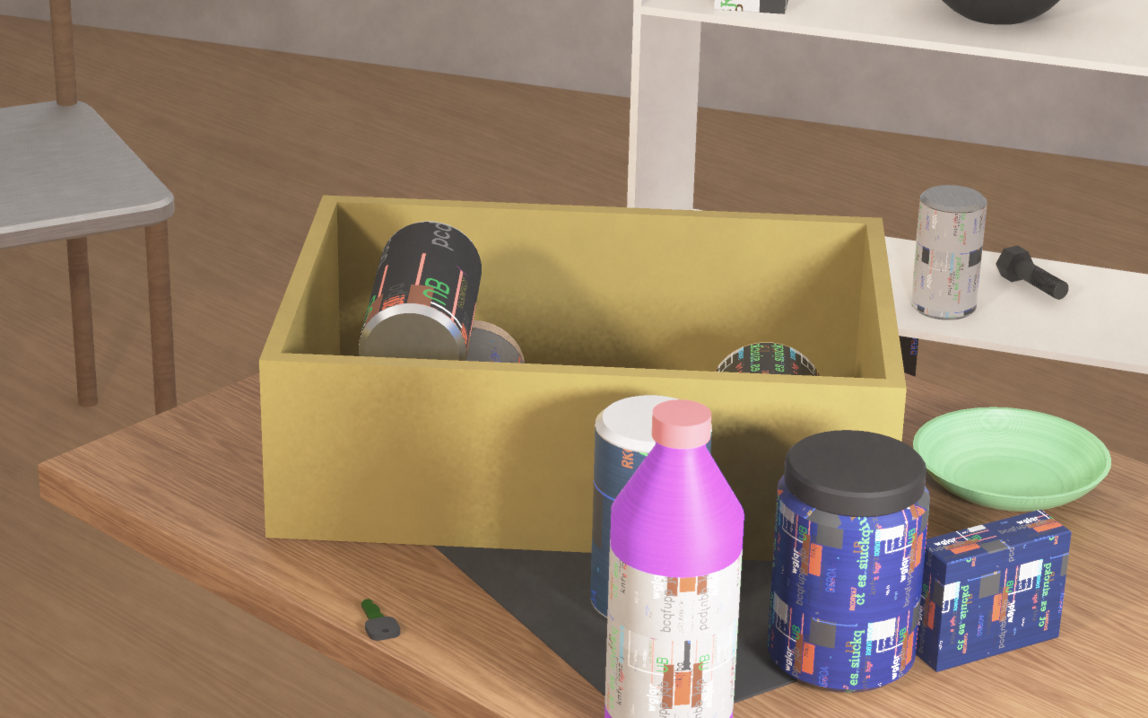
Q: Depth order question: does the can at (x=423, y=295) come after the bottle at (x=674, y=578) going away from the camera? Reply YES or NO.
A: YES
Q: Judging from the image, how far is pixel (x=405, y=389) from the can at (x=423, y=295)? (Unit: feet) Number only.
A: 0.2
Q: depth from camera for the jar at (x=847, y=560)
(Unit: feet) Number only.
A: 4.4
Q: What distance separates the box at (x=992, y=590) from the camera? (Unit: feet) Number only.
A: 4.6
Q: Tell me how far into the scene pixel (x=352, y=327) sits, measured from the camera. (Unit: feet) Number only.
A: 5.7
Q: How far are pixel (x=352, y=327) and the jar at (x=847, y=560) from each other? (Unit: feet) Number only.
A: 1.7
